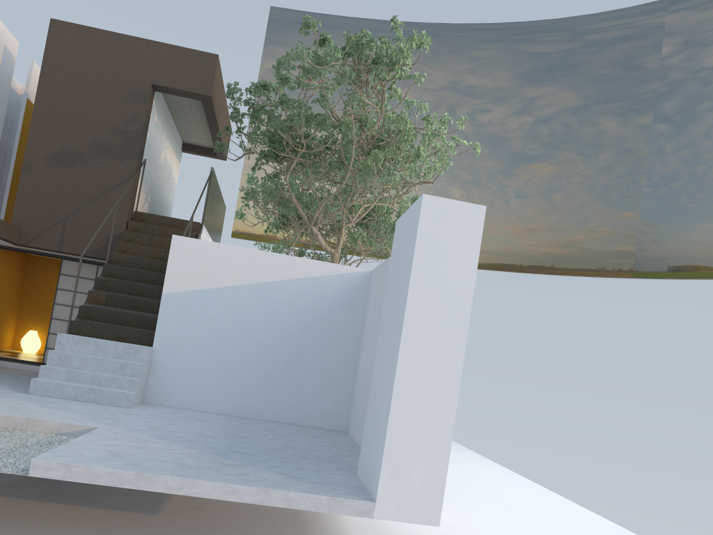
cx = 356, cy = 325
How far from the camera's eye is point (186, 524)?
563 cm

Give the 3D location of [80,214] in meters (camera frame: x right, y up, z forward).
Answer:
(-4.51, 1.82, 10.04)

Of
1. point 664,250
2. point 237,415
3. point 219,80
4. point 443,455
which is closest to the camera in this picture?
point 443,455

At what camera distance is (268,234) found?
22572 millimetres

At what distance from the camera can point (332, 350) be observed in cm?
838

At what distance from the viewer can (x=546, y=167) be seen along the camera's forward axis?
67.6ft

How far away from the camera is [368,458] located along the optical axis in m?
4.89

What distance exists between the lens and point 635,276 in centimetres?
1855

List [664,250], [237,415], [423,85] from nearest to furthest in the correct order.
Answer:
[237,415] < [664,250] < [423,85]

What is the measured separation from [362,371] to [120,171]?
555 cm

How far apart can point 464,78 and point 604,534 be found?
716 inches

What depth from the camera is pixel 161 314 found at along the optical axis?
8092 millimetres

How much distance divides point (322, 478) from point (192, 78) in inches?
318

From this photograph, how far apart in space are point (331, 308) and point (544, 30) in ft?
57.6

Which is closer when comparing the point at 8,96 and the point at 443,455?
the point at 443,455

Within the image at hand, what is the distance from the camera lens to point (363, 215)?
10766mm

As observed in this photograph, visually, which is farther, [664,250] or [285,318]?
[664,250]

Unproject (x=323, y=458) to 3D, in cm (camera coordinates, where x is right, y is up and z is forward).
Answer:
(-32, -127, 591)

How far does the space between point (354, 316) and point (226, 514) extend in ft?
10.8

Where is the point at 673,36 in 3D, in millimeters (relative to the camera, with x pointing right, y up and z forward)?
(9718, 8853, 18835)

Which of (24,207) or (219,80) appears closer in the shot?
(24,207)

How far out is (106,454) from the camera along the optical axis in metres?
4.54

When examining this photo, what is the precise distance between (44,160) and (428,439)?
864cm
